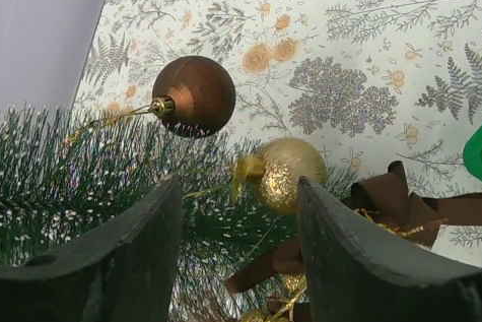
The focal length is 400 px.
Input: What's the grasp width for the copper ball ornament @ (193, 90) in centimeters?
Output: roughly 4.6 centimetres
